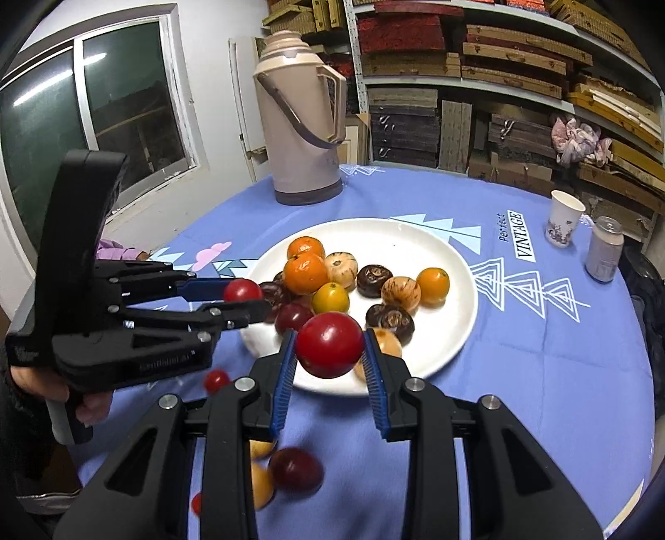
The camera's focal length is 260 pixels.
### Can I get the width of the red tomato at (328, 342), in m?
0.031

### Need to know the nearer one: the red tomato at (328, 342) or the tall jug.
red tomato

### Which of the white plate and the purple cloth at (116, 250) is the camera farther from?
purple cloth

